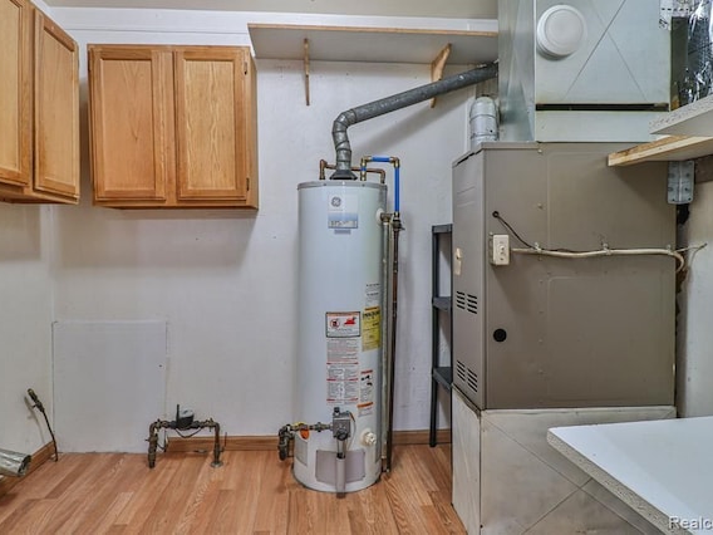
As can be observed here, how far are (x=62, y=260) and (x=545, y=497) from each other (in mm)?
2647

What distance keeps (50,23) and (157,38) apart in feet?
1.85

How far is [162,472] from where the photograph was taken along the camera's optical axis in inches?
91.0

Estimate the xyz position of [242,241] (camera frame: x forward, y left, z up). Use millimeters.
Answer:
(2566, 648, 146)

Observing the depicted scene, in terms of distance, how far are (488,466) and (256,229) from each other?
1.68m

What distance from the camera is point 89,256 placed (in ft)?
8.27

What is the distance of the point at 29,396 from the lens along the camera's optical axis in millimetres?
2302

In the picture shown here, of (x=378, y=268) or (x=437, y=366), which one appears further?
(x=437, y=366)

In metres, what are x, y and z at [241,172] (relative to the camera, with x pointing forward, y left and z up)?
(2.26, 0.58, 0.48)

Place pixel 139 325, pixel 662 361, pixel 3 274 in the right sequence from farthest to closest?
pixel 139 325, pixel 3 274, pixel 662 361

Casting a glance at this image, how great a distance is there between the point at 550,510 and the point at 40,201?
262cm

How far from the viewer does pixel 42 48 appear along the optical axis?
1937mm

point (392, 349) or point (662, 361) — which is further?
point (392, 349)

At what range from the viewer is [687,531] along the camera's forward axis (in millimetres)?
661

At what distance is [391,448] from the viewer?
2.36 meters

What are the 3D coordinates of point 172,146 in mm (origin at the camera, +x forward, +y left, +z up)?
(2228, 913, 601)

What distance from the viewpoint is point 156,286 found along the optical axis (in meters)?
2.54

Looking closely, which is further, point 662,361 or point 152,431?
point 152,431

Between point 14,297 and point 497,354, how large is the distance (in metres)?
2.29

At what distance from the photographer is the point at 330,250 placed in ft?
6.96

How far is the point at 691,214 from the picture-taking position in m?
1.69

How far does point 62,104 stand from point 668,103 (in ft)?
8.46

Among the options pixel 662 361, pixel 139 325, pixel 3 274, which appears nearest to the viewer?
pixel 662 361
